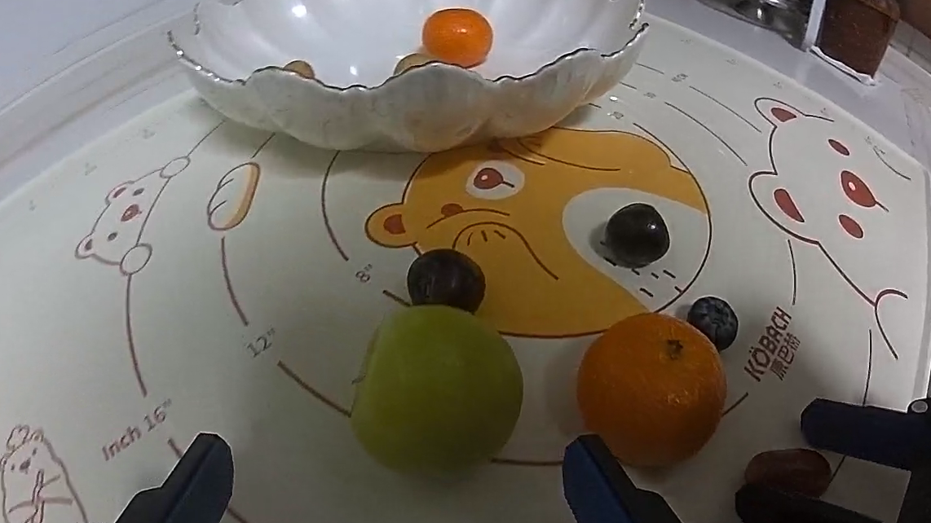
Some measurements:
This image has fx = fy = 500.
Look at the green fruit @ x=440, y=391: is the blueberry @ x=712, y=317 to its left or its right in the photo? Answer in JSON.

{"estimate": "right"}

Taking the blueberry @ x=712, y=317 as the fixed target, in which direction, right or left, must the white scalloped bowl @ x=553, y=74 travel within the frame? Answer in JSON.

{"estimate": "right"}

Does the green fruit @ x=440, y=391 have to move farther from or closer to the camera to get to the white scalloped bowl @ x=553, y=74? Answer in JSON.

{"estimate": "farther"}

Looking at the gripper camera image, is the green fruit @ x=440, y=391 narrower than 7 centimeters? Answer in JSON.

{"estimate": true}

which way does the green fruit @ x=440, y=391 move in the image to get to the white scalloped bowl @ x=553, y=74, up or down? Answer in JSON.

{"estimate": "up"}

